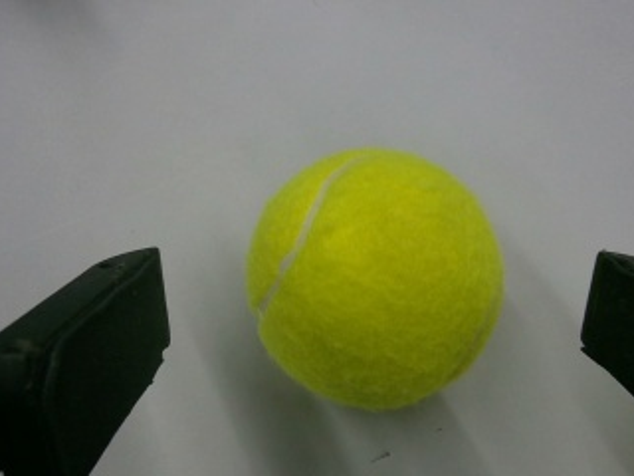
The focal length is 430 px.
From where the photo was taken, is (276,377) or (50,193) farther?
(50,193)

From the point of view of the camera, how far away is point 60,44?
0.201m

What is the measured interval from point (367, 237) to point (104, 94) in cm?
15.6

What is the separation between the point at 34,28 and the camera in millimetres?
205

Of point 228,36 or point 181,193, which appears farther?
point 228,36

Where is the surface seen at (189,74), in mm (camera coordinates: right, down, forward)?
(-56, -72, 192)

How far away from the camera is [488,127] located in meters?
0.178

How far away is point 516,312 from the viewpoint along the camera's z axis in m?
0.144

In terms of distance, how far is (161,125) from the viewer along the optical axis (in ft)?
0.590

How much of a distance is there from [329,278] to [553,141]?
0.462 feet

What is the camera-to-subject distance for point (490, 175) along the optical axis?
16.8 centimetres

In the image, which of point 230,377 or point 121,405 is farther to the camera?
point 230,377

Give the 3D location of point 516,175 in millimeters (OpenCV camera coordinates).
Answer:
(80, -25, 168)

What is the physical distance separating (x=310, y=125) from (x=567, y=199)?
4.20 inches

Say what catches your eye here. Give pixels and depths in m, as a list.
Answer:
- white tabletop [514,98]: 0.186 m

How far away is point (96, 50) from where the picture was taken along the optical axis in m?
0.199

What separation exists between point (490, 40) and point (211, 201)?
152mm

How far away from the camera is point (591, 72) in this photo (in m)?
0.193
